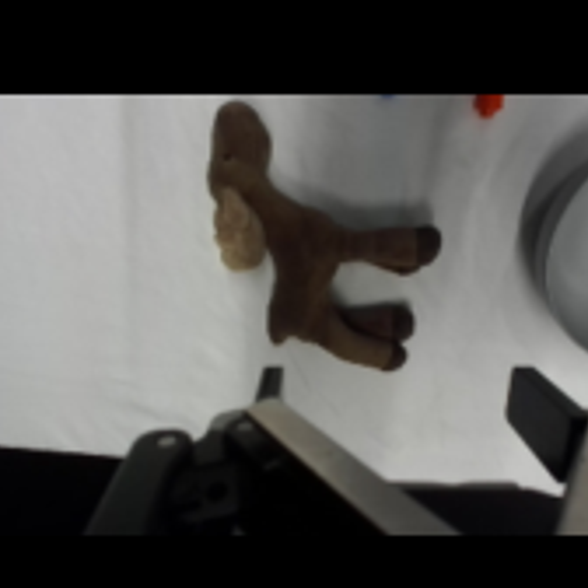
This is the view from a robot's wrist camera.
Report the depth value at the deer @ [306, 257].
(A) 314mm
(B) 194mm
(A) 314mm
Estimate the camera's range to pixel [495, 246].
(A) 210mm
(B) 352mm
(B) 352mm
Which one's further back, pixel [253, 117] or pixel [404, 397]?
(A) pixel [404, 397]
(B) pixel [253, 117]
(A) pixel [404, 397]
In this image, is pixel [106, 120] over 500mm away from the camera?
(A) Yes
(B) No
(B) No
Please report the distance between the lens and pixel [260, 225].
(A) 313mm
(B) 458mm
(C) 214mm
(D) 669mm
(A) 313mm
